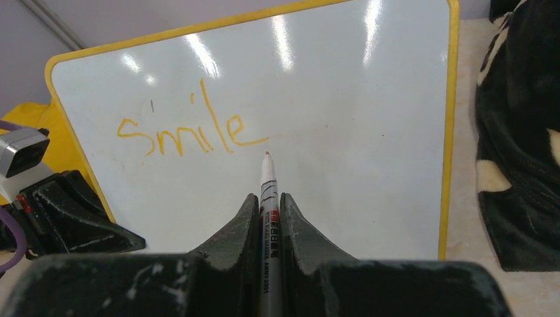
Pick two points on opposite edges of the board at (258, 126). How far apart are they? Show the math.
True size ≈ 34.9 cm
Opposite edges: (68, 125), (452, 129)
Size in the image = sqrt((452 - 68)^2 + (129 - 125)^2) = 384 px
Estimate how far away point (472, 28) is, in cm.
47.5
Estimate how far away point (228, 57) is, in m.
0.227
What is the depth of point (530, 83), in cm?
30.2
